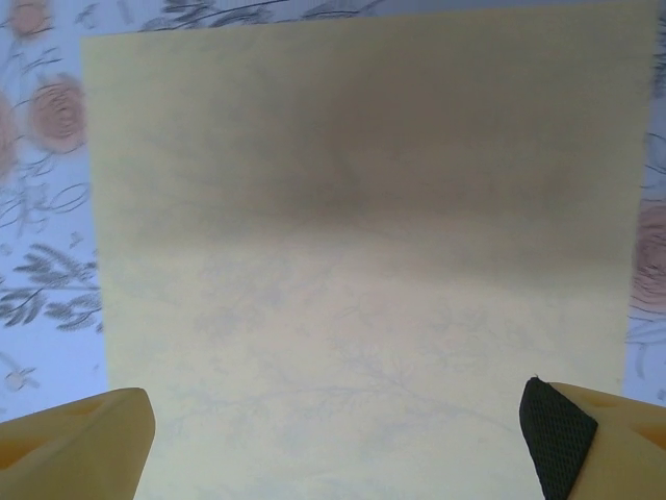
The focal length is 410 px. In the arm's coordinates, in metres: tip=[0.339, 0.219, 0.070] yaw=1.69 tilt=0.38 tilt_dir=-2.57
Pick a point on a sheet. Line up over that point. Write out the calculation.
Sheet: pixel (354, 260)
Spot straight below the gripper: (365, 331)
Offset right in the image ≈ -0.004 m
Offset up in the image ≈ 0.027 m
Image right, in the arm's axes = (cos(yaw), sin(yaw)) = (cos(1.69), sin(1.69)) = (-0.119, 0.993)
Image up, in the arm's axes = (-sin(yaw), cos(yaw)) = (-0.993, -0.119)
Move = offset right × image right + offset up × image up = -0.004 × (-0.119, 0.993) + 0.027 × (-0.993, -0.119) = (-0.026, -0.007) m
New position = tip + move = (0.339, 0.219) + (-0.026, -0.007) = (0.313, 0.212) m
Length of the move = √((-0.026)² + (-0.007)²) = 0.027 m
Lined up before moving (within 0.02 m)? 0.027 ≥ 0.02, so no
